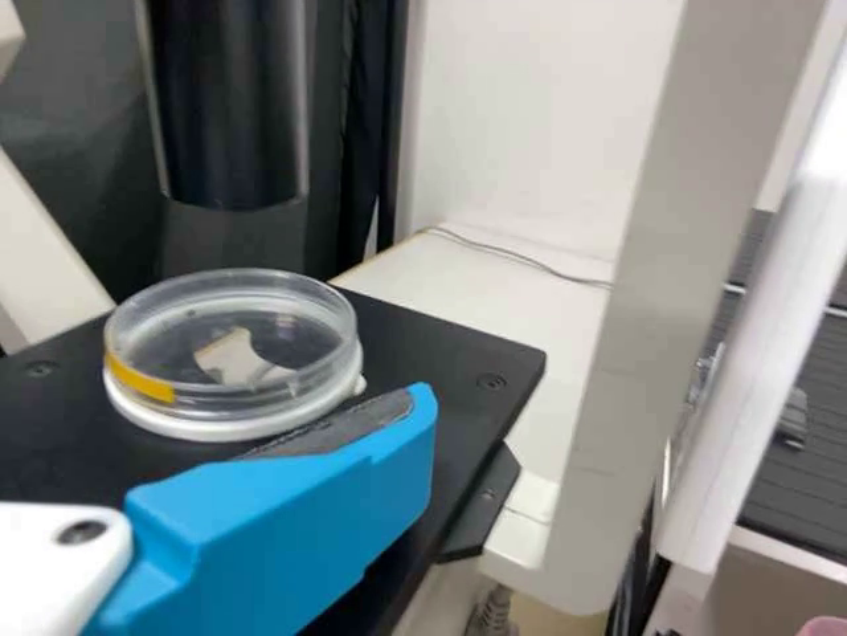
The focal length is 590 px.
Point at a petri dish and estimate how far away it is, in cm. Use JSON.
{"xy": [221, 354], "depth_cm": 24.0}
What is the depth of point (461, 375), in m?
0.258
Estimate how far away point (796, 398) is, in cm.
30.0
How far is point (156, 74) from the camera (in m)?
0.168
